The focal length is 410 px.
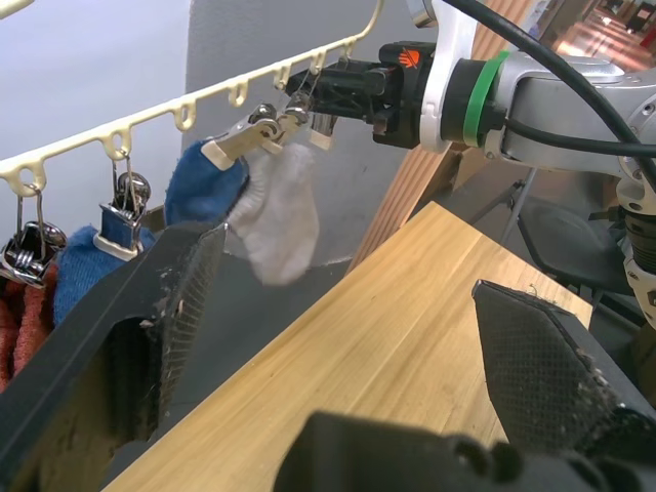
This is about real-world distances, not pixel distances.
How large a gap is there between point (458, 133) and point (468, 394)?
309 mm

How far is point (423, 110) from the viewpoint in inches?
8.45

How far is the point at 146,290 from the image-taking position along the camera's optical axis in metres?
0.065

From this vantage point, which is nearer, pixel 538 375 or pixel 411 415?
pixel 538 375

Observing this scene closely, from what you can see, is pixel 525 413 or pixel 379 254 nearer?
pixel 525 413

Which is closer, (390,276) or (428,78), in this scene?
(428,78)

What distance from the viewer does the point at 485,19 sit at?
0.165m

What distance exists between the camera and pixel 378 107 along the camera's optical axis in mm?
222

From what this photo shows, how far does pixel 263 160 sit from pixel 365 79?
7.5 centimetres

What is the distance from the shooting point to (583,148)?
18.7 cm

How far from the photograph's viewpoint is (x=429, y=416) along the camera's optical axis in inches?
15.80

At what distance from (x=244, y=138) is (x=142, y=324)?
0.541 ft

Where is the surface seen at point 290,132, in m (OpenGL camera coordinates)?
(-0.019, 0.060, -0.213)

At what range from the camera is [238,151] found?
0.706 ft

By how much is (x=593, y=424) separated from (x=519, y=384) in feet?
0.062

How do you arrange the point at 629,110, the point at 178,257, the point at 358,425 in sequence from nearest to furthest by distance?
the point at 358,425 → the point at 178,257 → the point at 629,110

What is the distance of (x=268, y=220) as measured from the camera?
282 millimetres

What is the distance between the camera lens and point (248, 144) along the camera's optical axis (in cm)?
21.3

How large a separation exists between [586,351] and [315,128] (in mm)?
215

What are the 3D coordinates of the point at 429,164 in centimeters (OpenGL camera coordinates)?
(13.8, 10.8, -53.7)

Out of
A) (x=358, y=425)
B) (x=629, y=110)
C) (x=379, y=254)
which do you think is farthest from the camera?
(x=379, y=254)

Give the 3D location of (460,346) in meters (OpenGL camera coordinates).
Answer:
(0.157, -0.117, -0.468)
